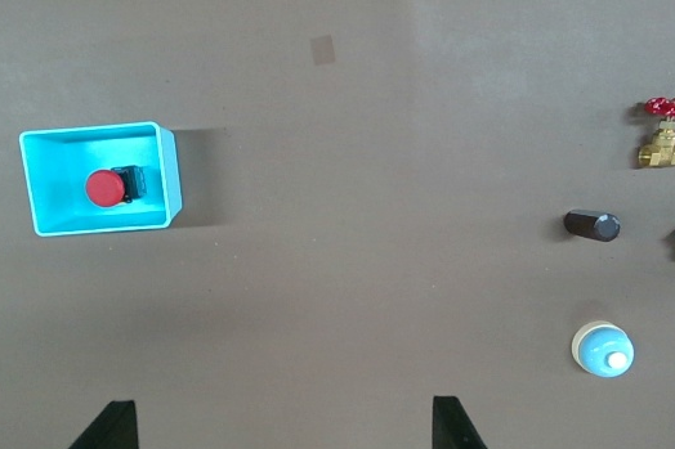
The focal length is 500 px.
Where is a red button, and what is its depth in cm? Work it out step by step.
Location: (104, 184)
Opposite edges: (86, 188), (124, 188)
Size in pixels = 124 − 86 = 38 px
True size ≈ 3.7 cm
Distance from the camera = focal length × true size ÷ size in pixels = 500 × 3.7 ÷ 38 = 48.7 cm
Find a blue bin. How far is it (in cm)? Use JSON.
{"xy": [62, 157], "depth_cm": 55.5}
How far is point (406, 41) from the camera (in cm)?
54.4
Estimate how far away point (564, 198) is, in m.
0.569
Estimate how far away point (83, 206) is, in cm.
57.8
